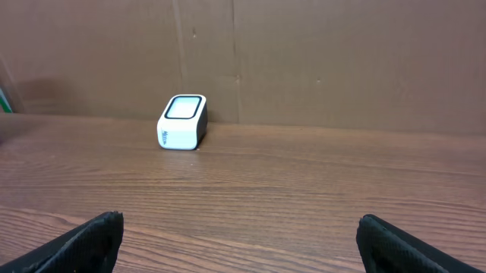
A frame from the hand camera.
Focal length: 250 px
Question: Would a move to the left bring the gripper in line with the white barcode scanner? Return a boolean.
Answer: True

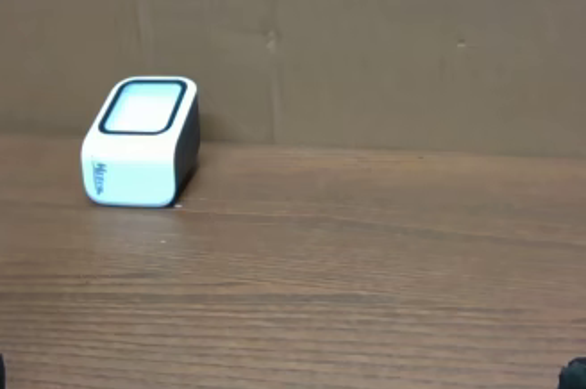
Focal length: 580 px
Question: Would a move to the left bring the gripper in line with the white barcode scanner at pixel (140, 141)? Return a boolean.
Answer: True

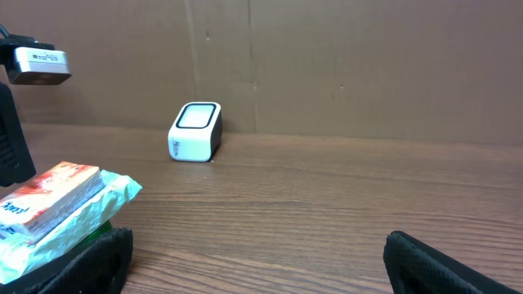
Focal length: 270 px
Question: Would a move to the left bring the gripper in line with the white barcode scanner at pixel (194, 133)? Return a boolean.
Answer: True

